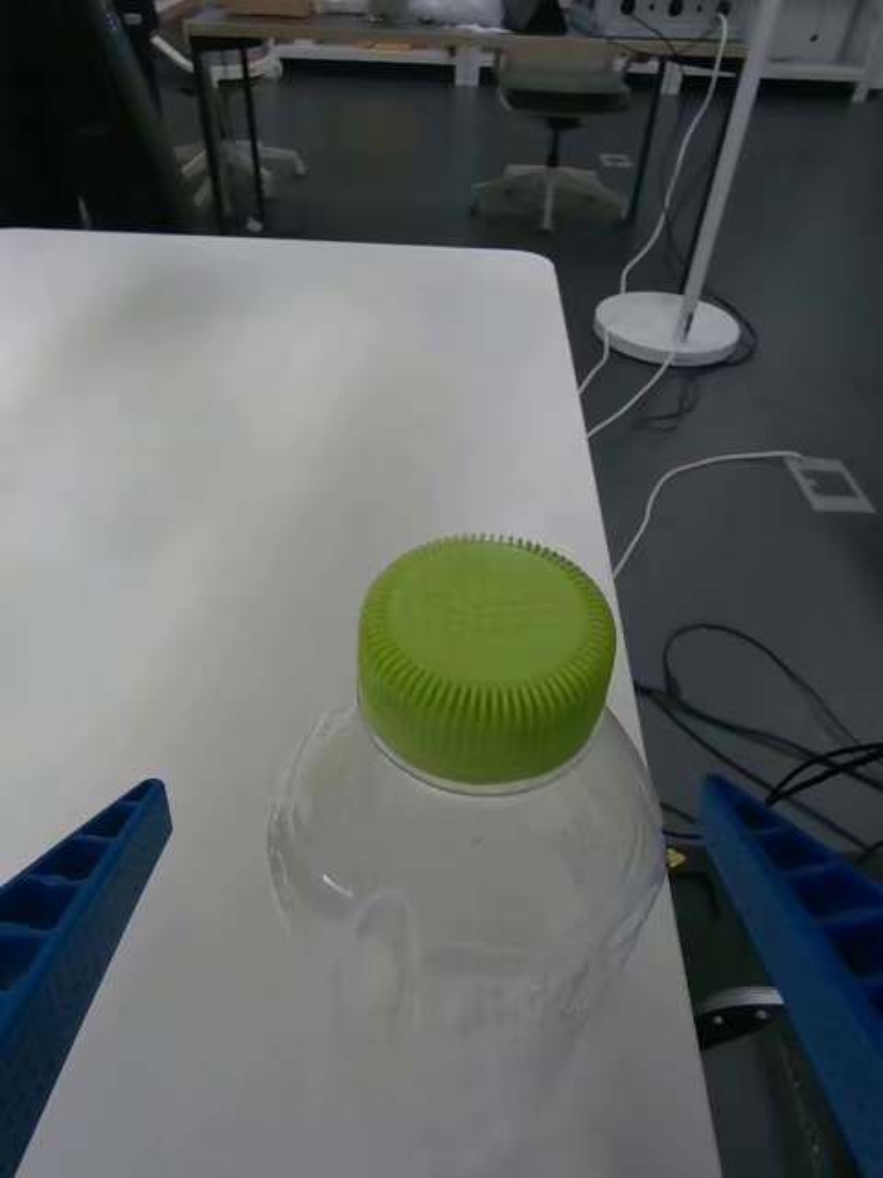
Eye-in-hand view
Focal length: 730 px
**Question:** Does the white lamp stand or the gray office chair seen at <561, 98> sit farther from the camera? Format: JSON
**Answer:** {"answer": "gray office chair"}

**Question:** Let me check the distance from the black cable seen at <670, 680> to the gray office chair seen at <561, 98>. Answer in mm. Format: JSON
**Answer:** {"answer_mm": 2444}

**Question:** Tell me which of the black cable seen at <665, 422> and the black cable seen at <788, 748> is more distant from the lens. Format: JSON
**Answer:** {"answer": "black cable seen at <665, 422>"}

